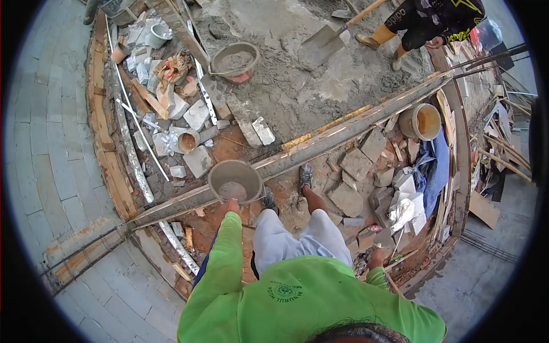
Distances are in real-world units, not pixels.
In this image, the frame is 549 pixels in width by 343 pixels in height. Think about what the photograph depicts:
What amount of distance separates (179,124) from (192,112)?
0.639 ft

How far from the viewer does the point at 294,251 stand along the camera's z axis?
1.856ft

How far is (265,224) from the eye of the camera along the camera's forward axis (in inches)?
27.70

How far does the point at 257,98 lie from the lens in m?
1.184

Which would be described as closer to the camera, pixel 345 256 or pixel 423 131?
pixel 345 256

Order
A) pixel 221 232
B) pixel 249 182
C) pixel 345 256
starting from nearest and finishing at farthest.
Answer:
pixel 221 232
pixel 345 256
pixel 249 182

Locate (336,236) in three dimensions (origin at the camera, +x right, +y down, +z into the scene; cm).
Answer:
(26.7, 39.5, 64.8)

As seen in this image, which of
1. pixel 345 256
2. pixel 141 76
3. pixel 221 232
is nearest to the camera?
pixel 221 232

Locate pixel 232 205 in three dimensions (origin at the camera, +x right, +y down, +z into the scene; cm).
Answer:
(-16.1, 23.2, 62.2)

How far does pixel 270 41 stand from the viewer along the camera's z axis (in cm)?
127.4

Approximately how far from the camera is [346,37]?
133.3cm

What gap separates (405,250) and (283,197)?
1.865 metres

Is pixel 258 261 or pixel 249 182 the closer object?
pixel 258 261

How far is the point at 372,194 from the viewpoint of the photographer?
52.55 inches

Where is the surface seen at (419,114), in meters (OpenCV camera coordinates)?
(1.410, -0.285, 1.252)

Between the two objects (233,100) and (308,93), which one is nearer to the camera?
(233,100)

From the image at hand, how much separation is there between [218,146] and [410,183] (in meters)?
1.669

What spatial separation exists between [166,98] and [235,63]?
635 millimetres

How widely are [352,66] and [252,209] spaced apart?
1473 millimetres

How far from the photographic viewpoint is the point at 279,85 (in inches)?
50.33

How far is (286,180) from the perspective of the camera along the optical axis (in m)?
1.288

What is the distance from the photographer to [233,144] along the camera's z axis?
130.1 cm

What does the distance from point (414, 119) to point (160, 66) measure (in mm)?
2146
